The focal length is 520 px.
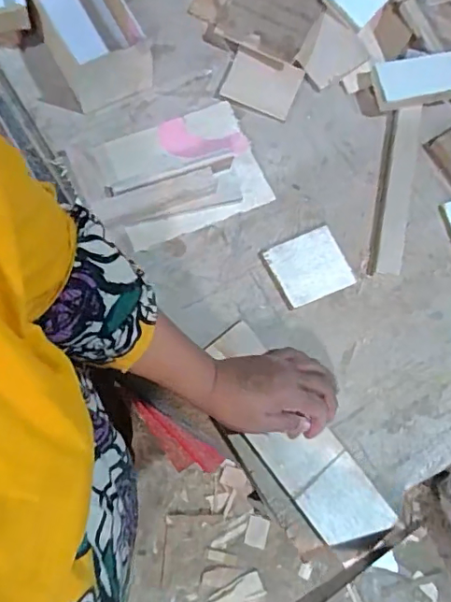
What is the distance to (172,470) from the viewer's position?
3.940 feet

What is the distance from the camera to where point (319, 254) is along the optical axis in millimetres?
593

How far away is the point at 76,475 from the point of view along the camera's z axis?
0.833 feet

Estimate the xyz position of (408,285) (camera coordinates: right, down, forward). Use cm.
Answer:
(20.3, -1.3, 59.9)

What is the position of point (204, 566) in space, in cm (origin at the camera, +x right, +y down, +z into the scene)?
(-4.9, 60.1, 112.5)

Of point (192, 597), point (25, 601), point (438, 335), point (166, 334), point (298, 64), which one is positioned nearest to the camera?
point (25, 601)

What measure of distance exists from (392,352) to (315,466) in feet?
0.49

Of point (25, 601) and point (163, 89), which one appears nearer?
point (25, 601)

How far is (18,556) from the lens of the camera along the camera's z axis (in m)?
0.21

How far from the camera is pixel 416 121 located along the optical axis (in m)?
0.65

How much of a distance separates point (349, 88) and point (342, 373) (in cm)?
34.9

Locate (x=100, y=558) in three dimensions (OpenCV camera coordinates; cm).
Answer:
(-8.3, 17.0, 32.5)

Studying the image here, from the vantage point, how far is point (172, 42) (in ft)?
2.17

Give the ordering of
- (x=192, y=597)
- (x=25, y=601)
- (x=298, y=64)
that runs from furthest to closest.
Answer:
(x=192, y=597) → (x=298, y=64) → (x=25, y=601)

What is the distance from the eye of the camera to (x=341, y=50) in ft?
2.15

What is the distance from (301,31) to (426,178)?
9.02 inches

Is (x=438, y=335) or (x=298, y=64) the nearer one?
(x=438, y=335)

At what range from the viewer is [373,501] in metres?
0.52

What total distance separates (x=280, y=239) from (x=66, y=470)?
40.3 cm

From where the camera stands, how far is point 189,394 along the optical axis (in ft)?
1.55

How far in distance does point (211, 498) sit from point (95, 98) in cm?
89.1

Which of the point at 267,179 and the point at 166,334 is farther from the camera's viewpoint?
the point at 267,179
